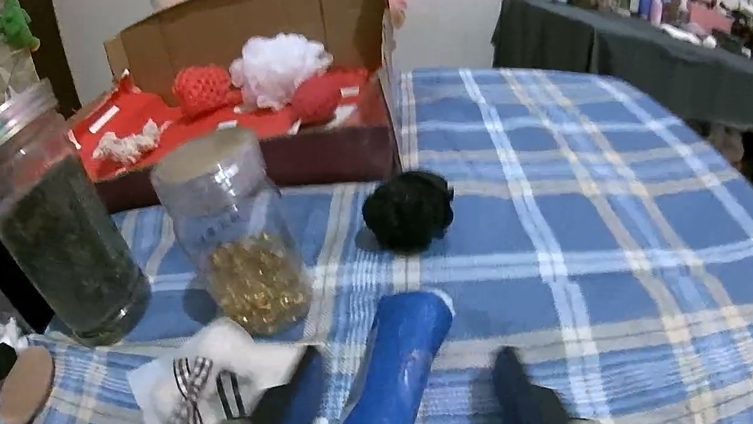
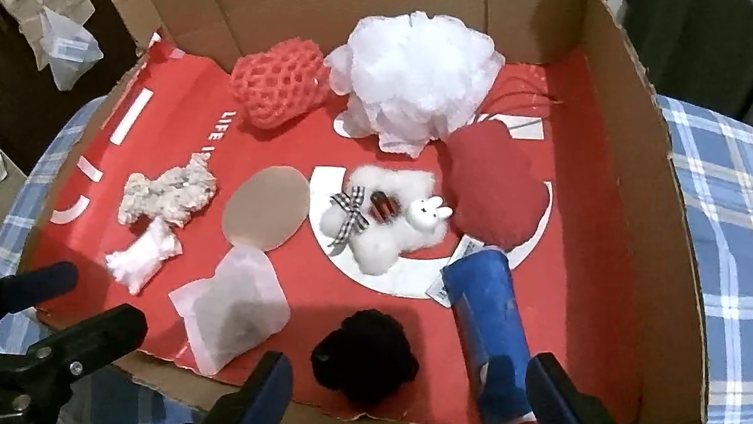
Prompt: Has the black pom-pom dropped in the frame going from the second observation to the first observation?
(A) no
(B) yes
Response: (A)

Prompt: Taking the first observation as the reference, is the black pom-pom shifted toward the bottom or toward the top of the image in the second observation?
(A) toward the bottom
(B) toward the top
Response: (A)

